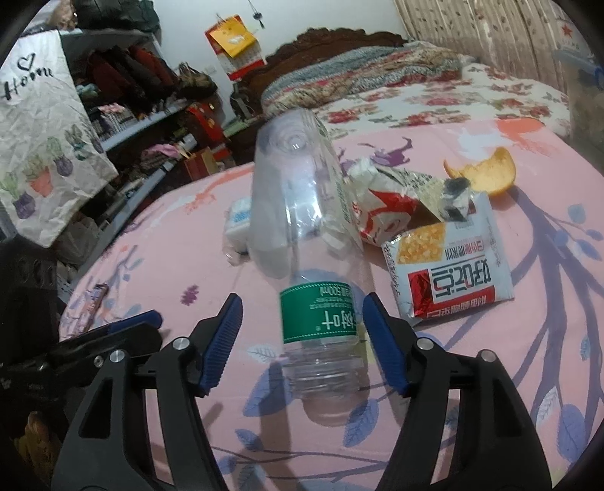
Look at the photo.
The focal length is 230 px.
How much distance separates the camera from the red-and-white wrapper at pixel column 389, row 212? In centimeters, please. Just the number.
13.9
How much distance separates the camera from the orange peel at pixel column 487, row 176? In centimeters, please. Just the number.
18.0
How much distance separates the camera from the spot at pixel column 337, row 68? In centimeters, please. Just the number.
144.8
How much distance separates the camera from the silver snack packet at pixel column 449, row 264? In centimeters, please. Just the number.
11.5
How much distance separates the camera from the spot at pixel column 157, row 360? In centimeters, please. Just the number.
6.2
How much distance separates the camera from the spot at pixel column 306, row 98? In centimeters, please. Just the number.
115.0
